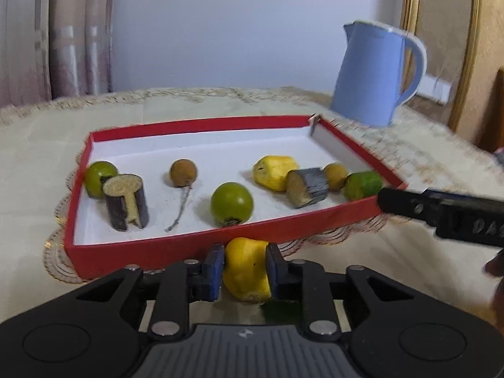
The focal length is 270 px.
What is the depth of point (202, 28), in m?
1.00
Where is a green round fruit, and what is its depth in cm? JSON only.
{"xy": [232, 202], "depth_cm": 20.4}
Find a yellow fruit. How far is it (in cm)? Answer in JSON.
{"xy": [244, 275], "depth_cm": 14.2}
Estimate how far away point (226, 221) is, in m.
0.20
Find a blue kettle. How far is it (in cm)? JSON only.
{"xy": [370, 79], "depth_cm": 49.9}
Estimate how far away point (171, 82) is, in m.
1.14
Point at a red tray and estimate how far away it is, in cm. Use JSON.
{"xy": [224, 147], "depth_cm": 33.5}
